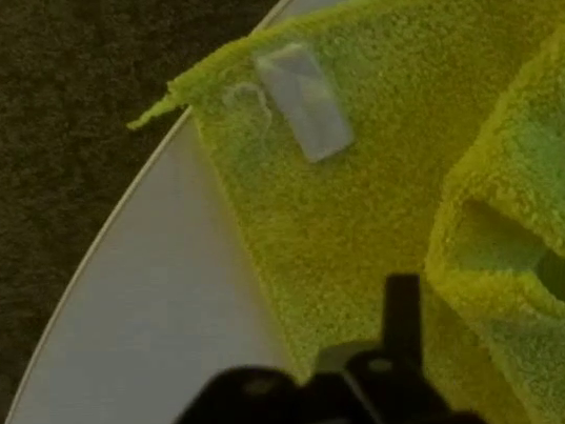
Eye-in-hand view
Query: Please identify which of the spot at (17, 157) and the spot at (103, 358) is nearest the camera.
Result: the spot at (103, 358)
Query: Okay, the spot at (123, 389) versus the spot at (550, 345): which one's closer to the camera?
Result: the spot at (550, 345)
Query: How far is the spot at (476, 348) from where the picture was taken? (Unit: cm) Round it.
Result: 26 centimetres
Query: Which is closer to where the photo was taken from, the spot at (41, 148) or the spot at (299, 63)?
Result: the spot at (299, 63)
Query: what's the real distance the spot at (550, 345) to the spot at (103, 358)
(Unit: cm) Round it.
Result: 19 centimetres
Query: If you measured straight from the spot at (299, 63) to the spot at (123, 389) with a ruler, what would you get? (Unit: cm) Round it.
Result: 16 centimetres
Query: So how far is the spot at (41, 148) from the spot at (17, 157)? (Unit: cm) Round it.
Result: 5 centimetres
